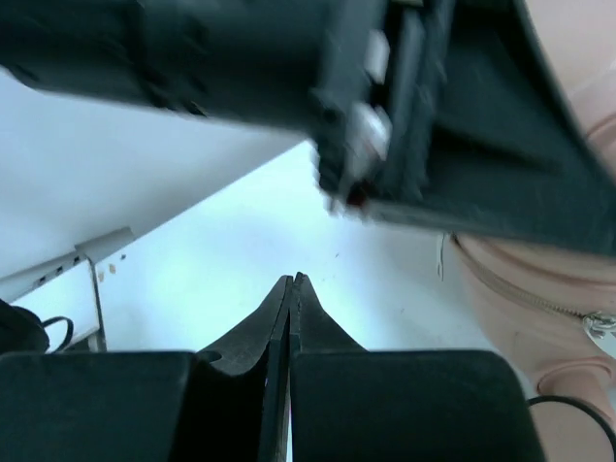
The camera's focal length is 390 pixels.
| less depth (pixel (60, 126) vs pixel (563, 48)) | pixel (563, 48) |
| range to pixel (492, 219) | 10 cm |
| pixel (269, 81) depth from viewpoint | 10 cm |
| pixel (481, 131) camera range | 10 cm |
| pixel (248, 229) depth (from camera) | 54 cm |
| distance camera to pixel (250, 70) | 10 cm |
| direct distance pixel (492, 219)–pixel (60, 126) | 64 cm |
